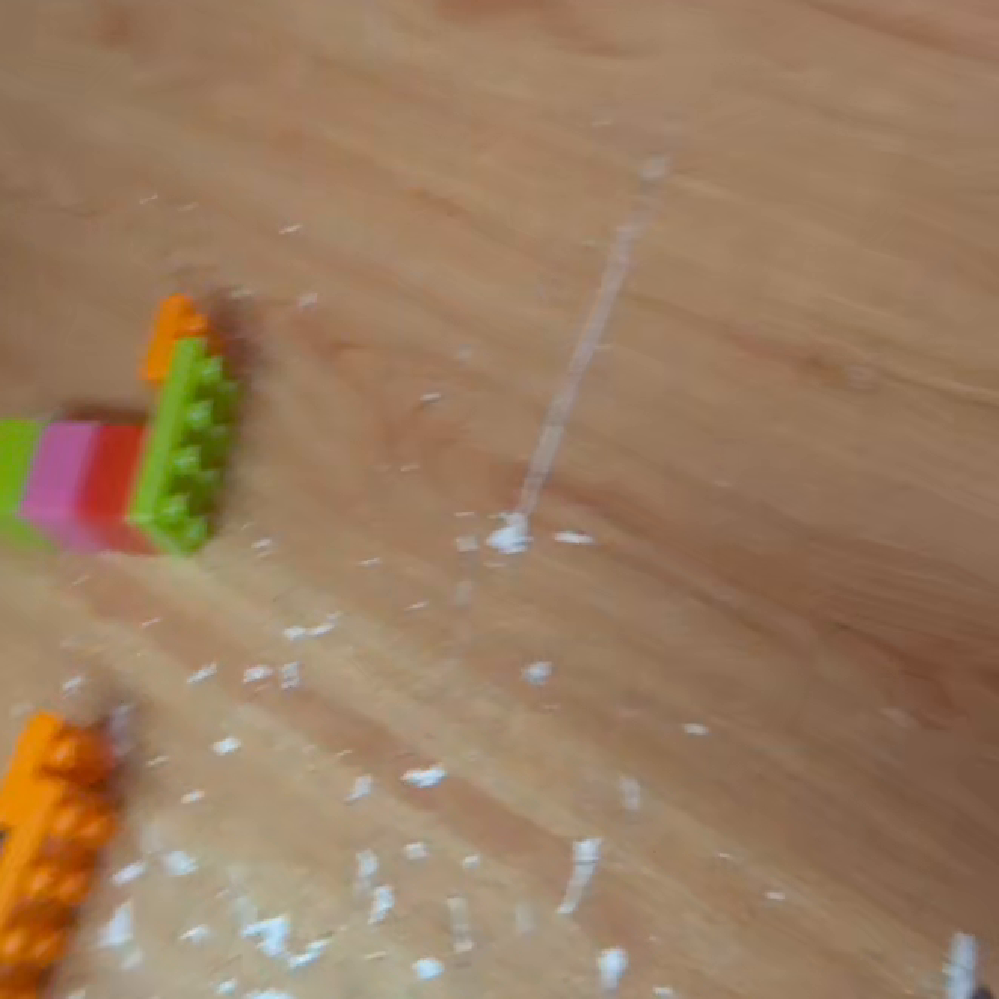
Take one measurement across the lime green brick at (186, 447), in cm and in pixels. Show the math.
Physical size ≈ 6.6 cm
Edge pixels: (163, 546), (209, 350)
Apparent size = √((209 − 163)² + (546 − 350)²) = 201 px
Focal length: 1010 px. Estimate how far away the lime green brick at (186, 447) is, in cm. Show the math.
Distance from the camera = focal length × physical size / apparent size = 1010 × 6.6 / 201 = 33.2 cm
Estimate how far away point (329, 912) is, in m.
0.292
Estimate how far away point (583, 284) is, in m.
0.362
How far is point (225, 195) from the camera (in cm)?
40.1
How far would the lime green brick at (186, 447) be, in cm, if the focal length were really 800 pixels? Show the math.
Distance from the camera = focal length × physical size / apparent size = 800 × 6.6 / 201 = 26.3 cm
